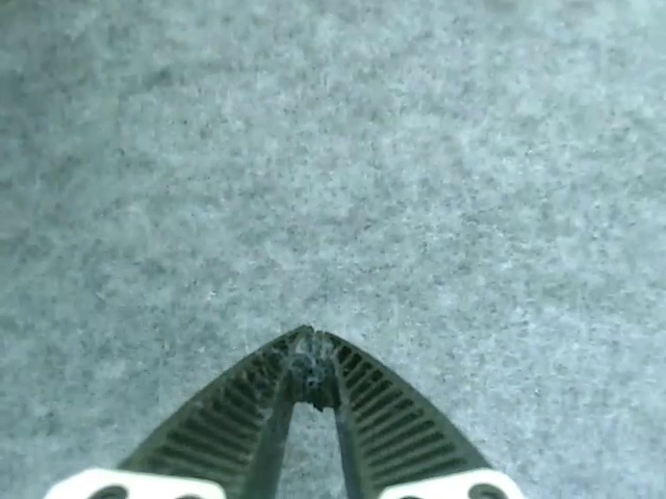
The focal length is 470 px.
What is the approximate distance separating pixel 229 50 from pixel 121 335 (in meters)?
0.094

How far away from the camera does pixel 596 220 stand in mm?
145

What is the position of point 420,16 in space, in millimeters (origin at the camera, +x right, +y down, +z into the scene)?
(25, -77, 155)

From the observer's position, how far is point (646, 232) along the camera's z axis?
145mm

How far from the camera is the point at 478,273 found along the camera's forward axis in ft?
0.464

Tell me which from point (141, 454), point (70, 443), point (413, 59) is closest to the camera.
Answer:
point (141, 454)

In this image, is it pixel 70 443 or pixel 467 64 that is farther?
pixel 467 64

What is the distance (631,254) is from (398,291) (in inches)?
2.84

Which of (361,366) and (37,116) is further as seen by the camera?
(37,116)

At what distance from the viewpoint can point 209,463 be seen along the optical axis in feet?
0.267

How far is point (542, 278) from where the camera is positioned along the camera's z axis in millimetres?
142

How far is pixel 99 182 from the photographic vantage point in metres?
0.143

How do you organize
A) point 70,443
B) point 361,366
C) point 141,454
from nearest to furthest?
point 141,454 → point 361,366 → point 70,443

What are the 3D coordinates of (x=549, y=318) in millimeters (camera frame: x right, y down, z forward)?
(61, 20, 140)

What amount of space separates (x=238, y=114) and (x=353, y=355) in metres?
0.084

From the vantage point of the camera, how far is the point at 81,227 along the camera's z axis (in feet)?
0.463

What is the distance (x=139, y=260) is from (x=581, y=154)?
0.457 ft

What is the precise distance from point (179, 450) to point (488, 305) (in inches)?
3.69

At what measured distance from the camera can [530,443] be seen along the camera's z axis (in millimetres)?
134

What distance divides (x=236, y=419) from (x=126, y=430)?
5.9 centimetres

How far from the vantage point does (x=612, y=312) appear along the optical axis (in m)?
0.141

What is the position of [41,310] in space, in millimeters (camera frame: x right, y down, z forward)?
(-89, 18, 137)

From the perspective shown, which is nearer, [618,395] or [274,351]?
[274,351]
